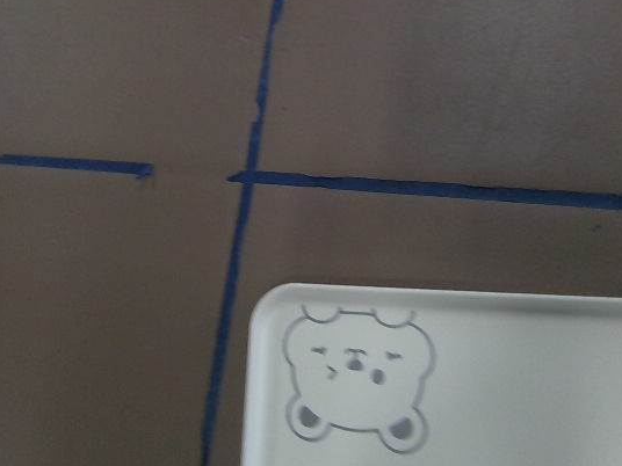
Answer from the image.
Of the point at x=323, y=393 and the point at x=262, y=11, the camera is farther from the point at x=262, y=11.
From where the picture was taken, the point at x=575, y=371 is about 33.2 cm away.
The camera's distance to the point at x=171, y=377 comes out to 40.7 cm.
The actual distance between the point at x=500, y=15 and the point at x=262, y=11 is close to 18.7 cm.
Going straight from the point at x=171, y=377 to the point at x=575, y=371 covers 27.8 cm.
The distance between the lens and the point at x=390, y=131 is 39.2 cm.
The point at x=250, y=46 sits 43.8 cm from the camera.
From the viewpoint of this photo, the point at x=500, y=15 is 38.4 cm away.
